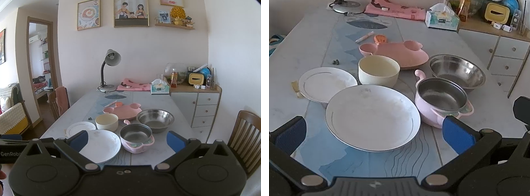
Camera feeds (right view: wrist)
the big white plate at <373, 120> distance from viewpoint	45.8 cm
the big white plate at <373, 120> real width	20.3 cm
